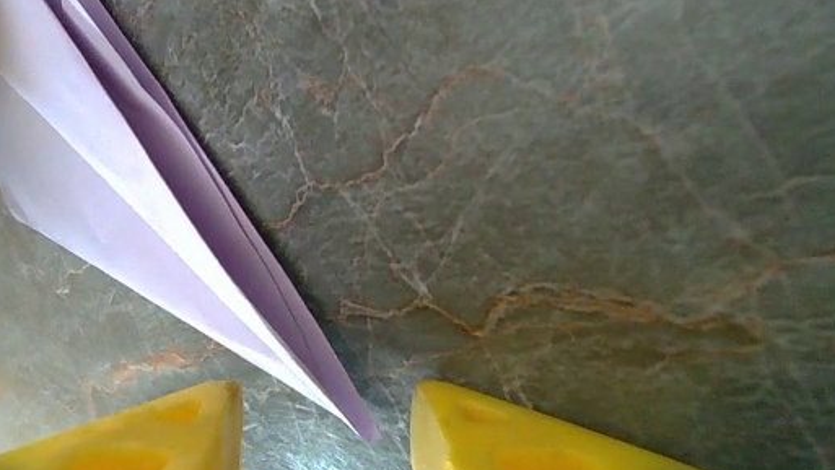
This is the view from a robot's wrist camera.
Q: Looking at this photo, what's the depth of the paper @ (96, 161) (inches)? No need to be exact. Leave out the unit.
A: 5
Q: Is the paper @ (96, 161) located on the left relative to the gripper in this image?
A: Yep.
